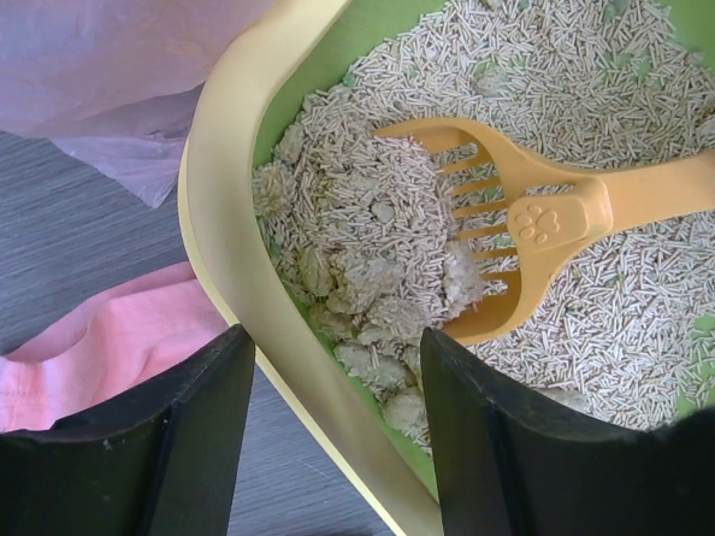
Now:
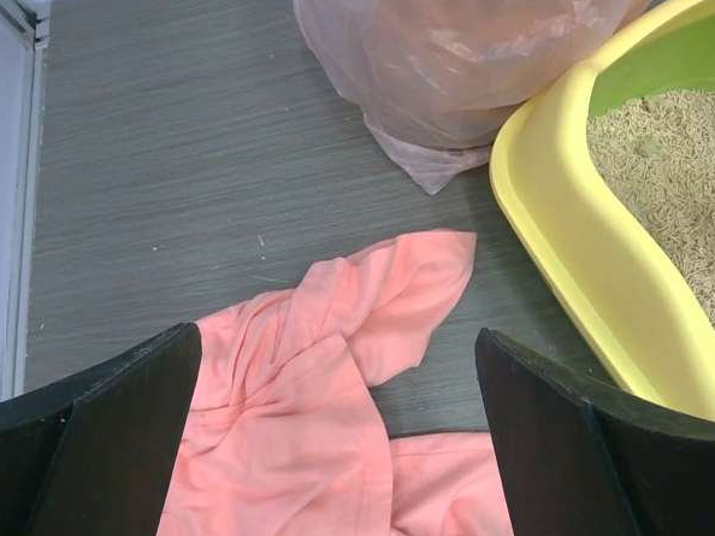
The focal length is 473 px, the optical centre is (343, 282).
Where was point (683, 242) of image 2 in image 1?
hidden
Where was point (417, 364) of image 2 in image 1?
hidden
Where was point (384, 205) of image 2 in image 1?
[89, 230]
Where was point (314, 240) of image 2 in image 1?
out of view
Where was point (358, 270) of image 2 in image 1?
[43, 378]
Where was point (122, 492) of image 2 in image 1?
on the gripper
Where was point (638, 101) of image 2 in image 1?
out of view
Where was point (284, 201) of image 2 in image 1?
out of view
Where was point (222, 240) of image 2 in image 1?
out of view
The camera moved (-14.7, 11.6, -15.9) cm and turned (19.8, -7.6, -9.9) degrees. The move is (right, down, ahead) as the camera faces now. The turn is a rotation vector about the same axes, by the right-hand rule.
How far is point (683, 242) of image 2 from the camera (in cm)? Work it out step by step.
In image 1: hidden, so can't triangulate
Estimated depth ≈ 37.8 cm
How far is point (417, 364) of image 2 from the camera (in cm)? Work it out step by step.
In image 1: hidden, so can't triangulate
Estimated depth ≈ 38.8 cm
